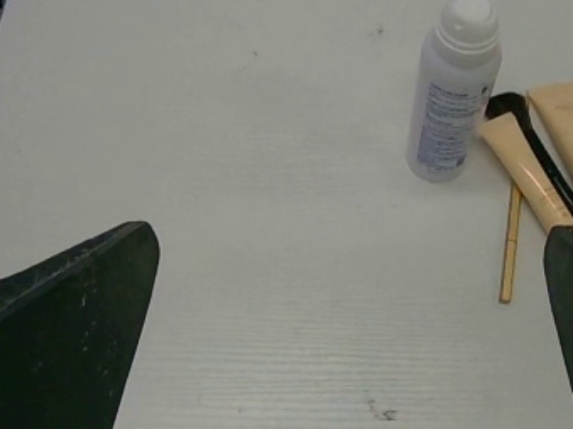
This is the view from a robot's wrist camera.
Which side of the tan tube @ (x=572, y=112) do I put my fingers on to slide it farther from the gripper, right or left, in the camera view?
left
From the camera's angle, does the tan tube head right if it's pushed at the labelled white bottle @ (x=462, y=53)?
no
